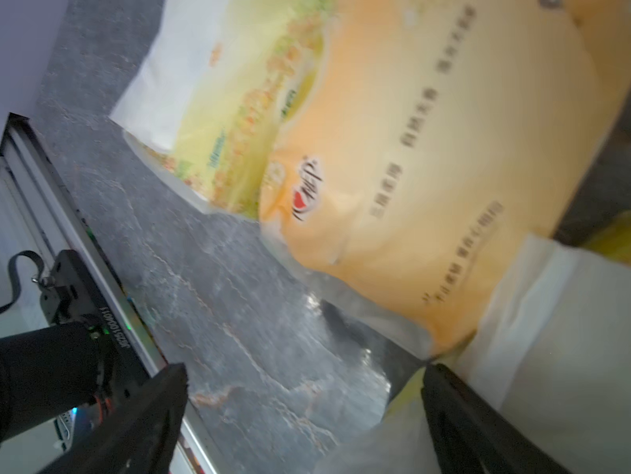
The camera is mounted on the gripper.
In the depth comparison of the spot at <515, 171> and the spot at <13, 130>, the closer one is the spot at <515, 171>.
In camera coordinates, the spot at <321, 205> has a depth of 9.5 centimetres.
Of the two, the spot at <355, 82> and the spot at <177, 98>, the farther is the spot at <177, 98>.
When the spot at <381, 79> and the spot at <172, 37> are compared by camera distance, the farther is the spot at <172, 37>.
